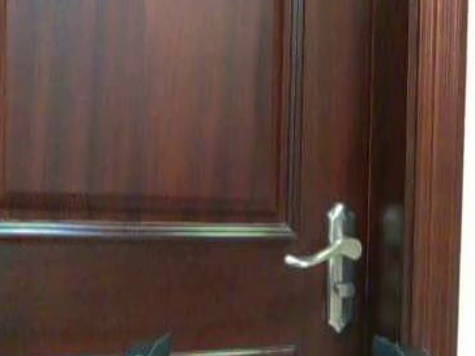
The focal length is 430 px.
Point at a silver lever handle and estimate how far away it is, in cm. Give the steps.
Position in the image: (349, 247)
Edge pixels: (284, 259), (361, 247)
Size in pixels = √((361 − 284)² + (259 − 247)²) = 78 px
Real size ≈ 11.2 cm
Depth = focal length × real size / size in pixels = 430 × 11.2 / 78 = 61.7 cm
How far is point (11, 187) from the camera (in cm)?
54.9
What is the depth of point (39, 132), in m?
0.556
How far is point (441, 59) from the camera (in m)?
0.569
